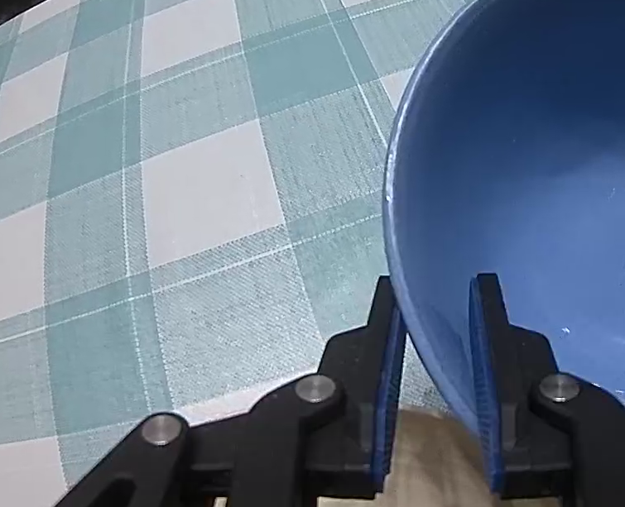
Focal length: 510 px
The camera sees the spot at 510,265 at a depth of 16 cm.
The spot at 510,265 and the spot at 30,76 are 40 cm apart.
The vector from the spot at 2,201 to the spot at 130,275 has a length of 14 cm.
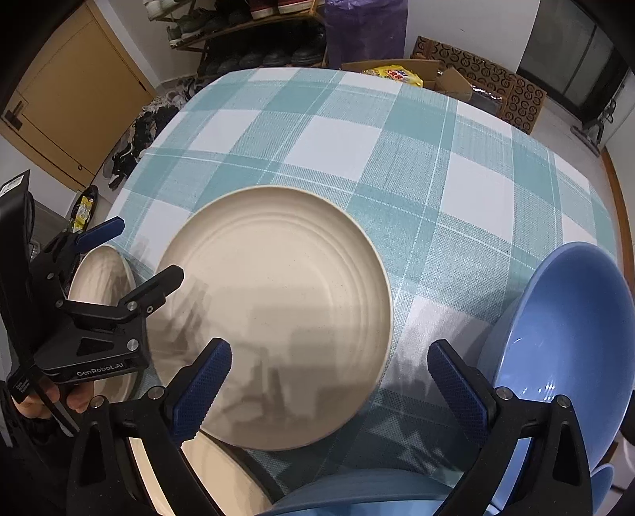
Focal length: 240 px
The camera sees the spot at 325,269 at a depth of 19 cm.
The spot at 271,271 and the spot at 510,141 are 32 cm apart.
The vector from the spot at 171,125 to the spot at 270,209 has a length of 28 cm.
